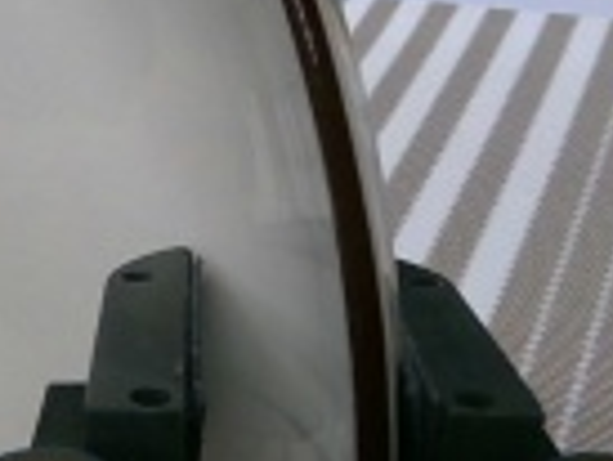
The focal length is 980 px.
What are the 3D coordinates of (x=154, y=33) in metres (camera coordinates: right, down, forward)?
(-0.016, -0.020, 0.100)

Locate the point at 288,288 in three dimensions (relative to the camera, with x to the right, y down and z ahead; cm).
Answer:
(-0.2, 0.6, 9.2)

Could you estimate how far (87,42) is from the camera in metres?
0.110

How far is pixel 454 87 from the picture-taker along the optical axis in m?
0.345

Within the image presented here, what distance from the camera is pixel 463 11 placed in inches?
15.21

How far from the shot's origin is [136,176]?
11.0cm

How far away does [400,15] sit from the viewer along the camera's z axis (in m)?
0.389

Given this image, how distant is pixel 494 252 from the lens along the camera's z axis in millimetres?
275

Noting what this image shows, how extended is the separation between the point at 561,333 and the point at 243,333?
0.168 metres

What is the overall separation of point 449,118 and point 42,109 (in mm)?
224

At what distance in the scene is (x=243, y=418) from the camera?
96mm

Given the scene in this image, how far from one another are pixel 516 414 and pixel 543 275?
0.197 metres

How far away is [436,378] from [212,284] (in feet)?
0.099

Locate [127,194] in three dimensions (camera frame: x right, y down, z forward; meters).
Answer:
(-0.021, -0.004, 0.113)

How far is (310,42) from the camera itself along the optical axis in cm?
7.2

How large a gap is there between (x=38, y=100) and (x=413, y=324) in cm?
5.9

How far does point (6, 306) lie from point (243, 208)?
0.059 m

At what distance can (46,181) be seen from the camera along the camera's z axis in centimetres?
12.6
